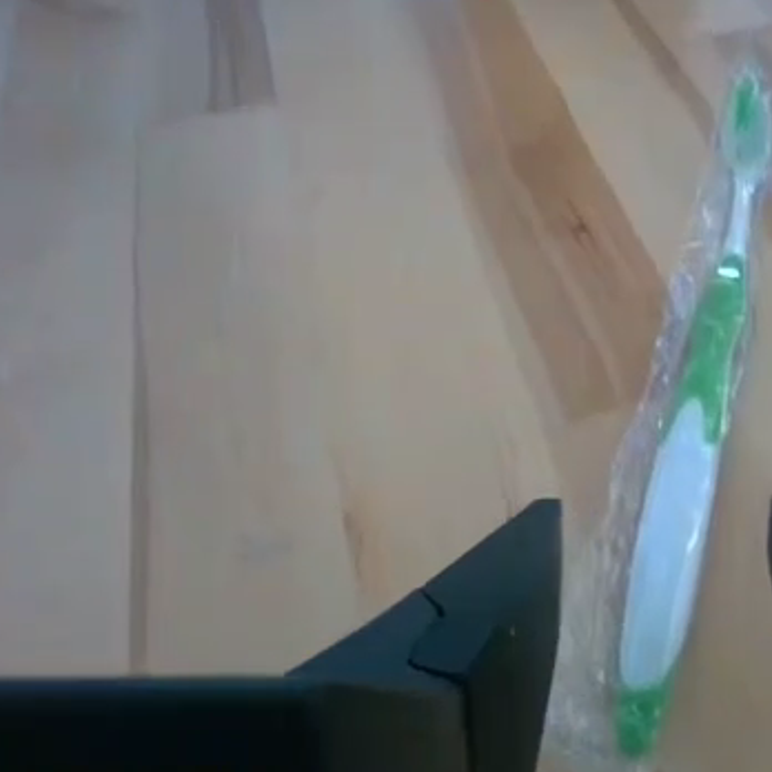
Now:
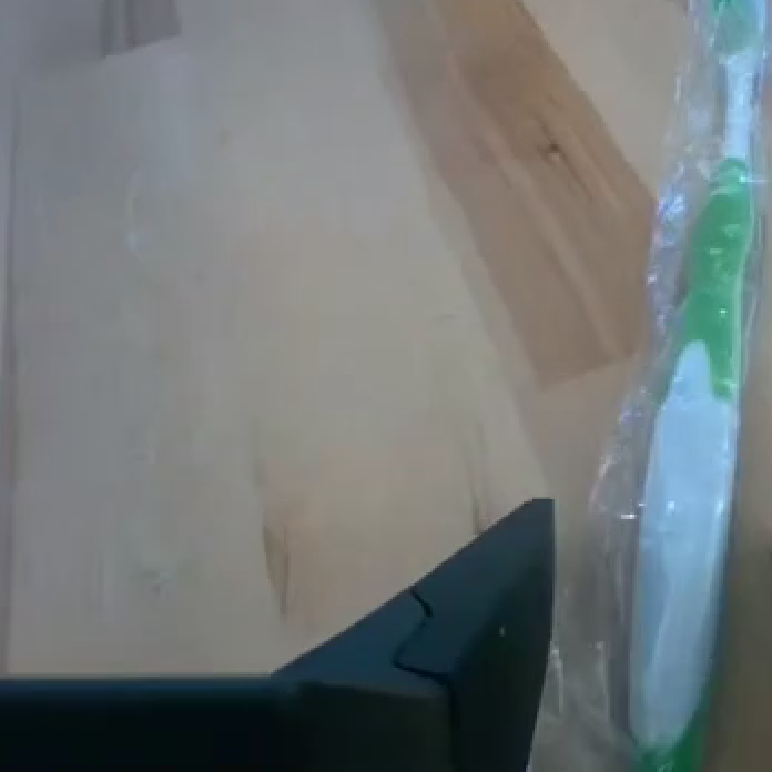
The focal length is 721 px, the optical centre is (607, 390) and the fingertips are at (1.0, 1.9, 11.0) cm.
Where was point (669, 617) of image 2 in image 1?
[654, 600]
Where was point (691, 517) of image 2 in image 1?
[677, 529]
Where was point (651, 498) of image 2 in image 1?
[647, 512]
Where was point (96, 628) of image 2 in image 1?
[214, 585]
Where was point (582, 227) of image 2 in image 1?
[603, 297]
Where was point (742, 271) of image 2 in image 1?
[733, 347]
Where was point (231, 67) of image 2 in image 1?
[317, 133]
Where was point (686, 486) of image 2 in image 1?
[675, 506]
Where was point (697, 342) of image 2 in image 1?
[694, 399]
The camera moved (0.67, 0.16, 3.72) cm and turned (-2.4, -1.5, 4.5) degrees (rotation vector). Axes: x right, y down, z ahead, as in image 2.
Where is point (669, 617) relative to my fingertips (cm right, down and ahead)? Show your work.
Match in image 1: (654, 600)
Lens distortion: small
Without the rotation = (654, 600) rotated by (2.4, 1.5, -4.5) degrees = (687, 563)
Parallax in y = 563 - 617 = -54 px
Pixels from centre = 563 - 390 = 173 px
Depth = (focal length * move down - pixels from centre * move ahead) / parallax = (721 * 0.16 - 173 * 3.72) / (-54) = (115.36 - 643.56) / (-54) = -528.2 / (-54) = 9.8 cm
Right of the camera = (x - centre x) * depth / focal length = (669 - 607) * 9.8 / 721 = 0.8 cm
Down from the camera = (y - centre y) * depth / focal length = (617 - 390) * 9.8 / 721 = 3.1 cm
Offset = (right, down, depth) - fingertips = (0.8, 3.1, 9.8) - (1.0, 1.9, 11.0) = (-0.2, 1.2, -1.2) cm
Between the fingers? yes
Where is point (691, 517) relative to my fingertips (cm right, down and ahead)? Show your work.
Match in image 1: (677, 529)
Lens distortion: small
Without the rotation = (677, 529) rotated by (2.4, 1.5, -4.5) degrees = (705, 492)
Parallax in y = 492 - 517 = -25 px
Pixels from centre = 492 - 390 = 102 px
Depth = (focal length * move down - pixels from centre * move ahead) / parallax = (721 * 0.16 - 102 * 3.72) / (-25) = (115.36 - 379.44) / (-25) = -264.08 / (-25) = 10.6 cm
Right of the camera = (x - centre x) * depth / focal length = (691 - 607) * 10.6 / 721 = 1.2 cm
Down from the camera = (y - centre y) * depth / focal length = (517 - 390) * 10.6 / 721 = 1.9 cm
Offset = (right, down, depth) - fingertips = (1.2, 1.9, 10.6) - (1.0, 1.9, 11.0) = (0.2, 0.0, -0.4) cm
Between the fingers? yes
